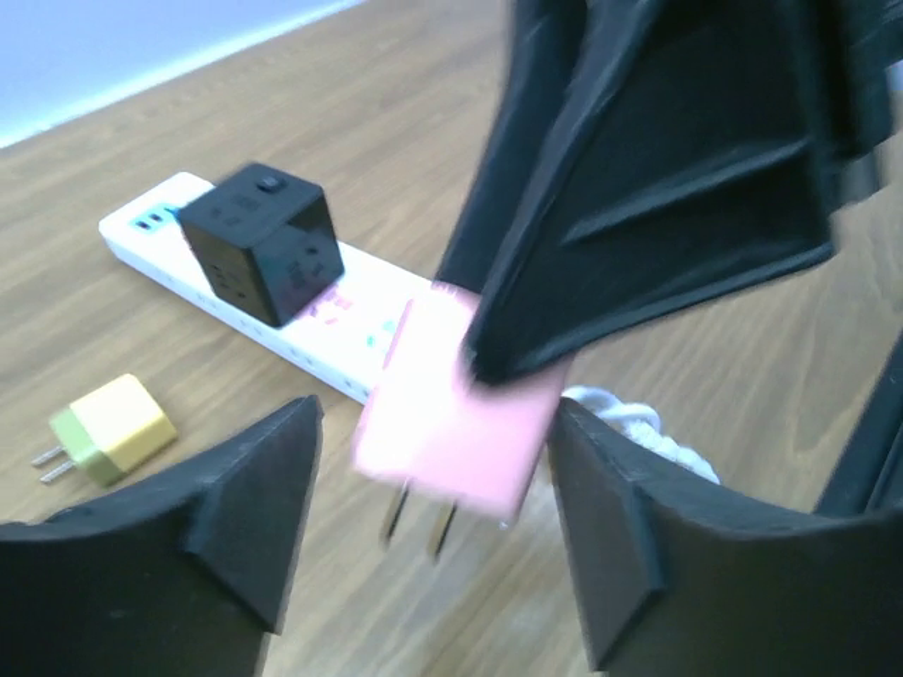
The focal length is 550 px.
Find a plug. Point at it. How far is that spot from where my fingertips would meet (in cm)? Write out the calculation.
Where the fingertips would meet: at (433, 406), depth ≈ 14.9 cm
Plug: at (459, 425), depth ≈ 12.2 cm
Ahead = object depth - fingertip depth = 12.2 - 14.9 = -2.7 cm
Right of the fingertips ≈ 0.7 cm
Down from the fingertips ≈ 0.1 cm
Distance = √(ahead² + right² + down²) = √((-2.7)² + 0.7² + 0.1²) = 2.8 cm
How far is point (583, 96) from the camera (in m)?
0.106
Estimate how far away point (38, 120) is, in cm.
54.8
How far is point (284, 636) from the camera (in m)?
0.231
